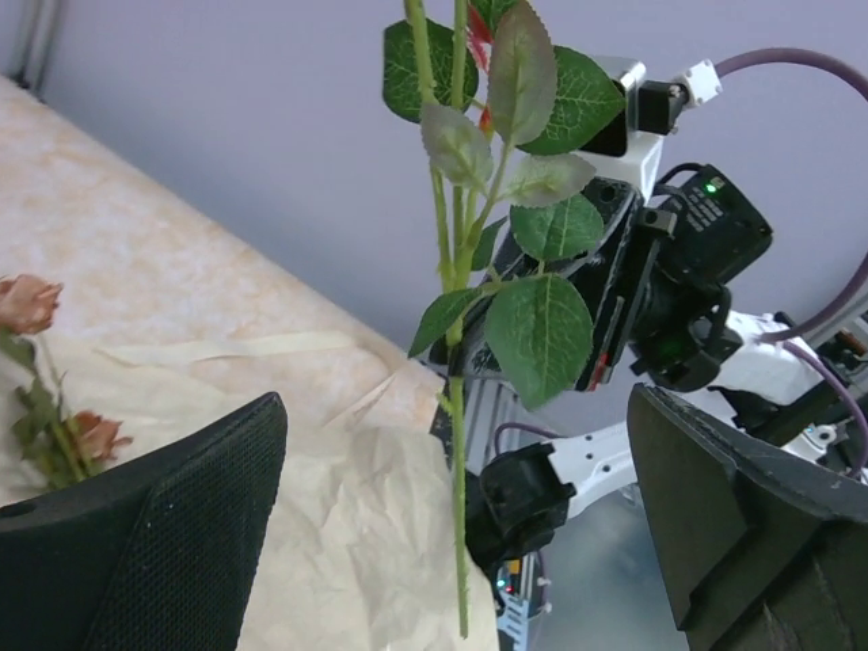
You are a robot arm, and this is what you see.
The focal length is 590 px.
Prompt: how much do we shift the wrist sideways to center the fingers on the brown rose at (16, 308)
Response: 13.4 inches to the left

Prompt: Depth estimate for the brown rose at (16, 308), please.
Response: 17.3 inches

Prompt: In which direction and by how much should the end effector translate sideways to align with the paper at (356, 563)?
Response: 3.9 inches to the left

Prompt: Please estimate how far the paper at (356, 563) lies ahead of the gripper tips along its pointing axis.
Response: 3.8 inches

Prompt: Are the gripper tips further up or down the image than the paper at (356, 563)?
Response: up

